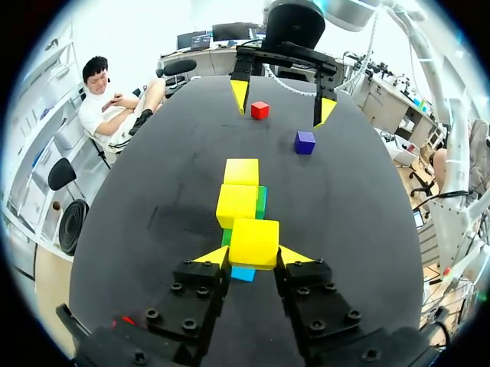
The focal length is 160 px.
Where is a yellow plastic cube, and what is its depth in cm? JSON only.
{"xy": [240, 171], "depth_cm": 14.6}
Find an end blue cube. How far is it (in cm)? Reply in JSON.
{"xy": [305, 141], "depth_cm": 26.5}
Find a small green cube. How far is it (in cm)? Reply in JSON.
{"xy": [262, 190], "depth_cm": 17.1}
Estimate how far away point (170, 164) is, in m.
0.269
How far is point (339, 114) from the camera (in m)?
0.398
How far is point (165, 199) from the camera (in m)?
0.227
